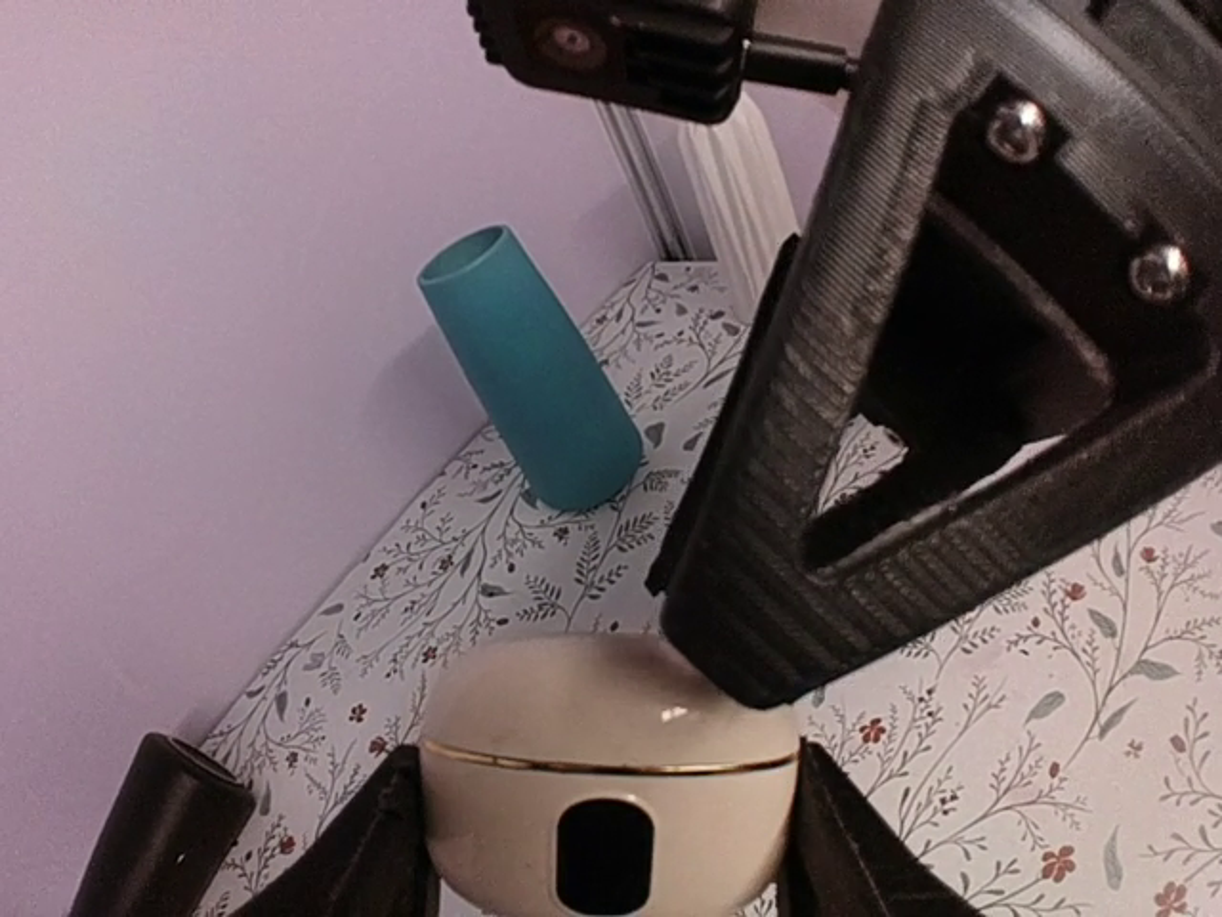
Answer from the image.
the black cylinder depth from viewpoint: 33 cm
the teal cup span across: 8 cm
the teal cup long side: 22 cm
depth reading for the teal cup: 45 cm
